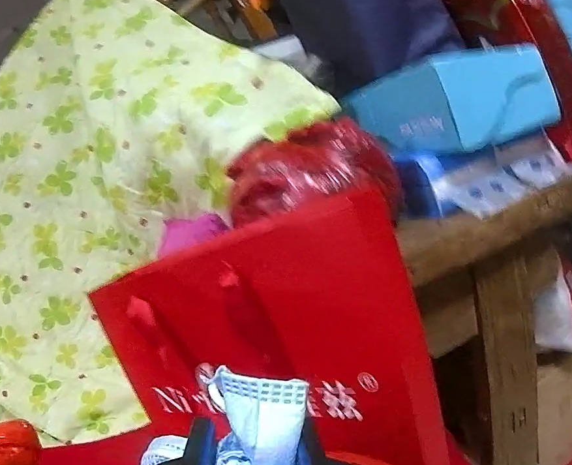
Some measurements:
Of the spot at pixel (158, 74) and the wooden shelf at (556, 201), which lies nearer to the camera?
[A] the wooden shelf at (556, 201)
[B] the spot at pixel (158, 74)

A

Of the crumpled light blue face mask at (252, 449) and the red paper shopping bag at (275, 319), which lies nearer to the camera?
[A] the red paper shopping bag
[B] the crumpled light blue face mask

B

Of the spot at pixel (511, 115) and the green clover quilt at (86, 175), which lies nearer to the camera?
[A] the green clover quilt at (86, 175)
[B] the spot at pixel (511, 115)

B

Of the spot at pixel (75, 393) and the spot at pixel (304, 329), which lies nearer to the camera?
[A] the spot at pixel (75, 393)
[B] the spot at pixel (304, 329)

B

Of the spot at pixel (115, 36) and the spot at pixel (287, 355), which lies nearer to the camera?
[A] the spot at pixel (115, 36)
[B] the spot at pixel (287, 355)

B

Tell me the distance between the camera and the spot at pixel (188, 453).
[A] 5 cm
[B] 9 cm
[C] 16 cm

B

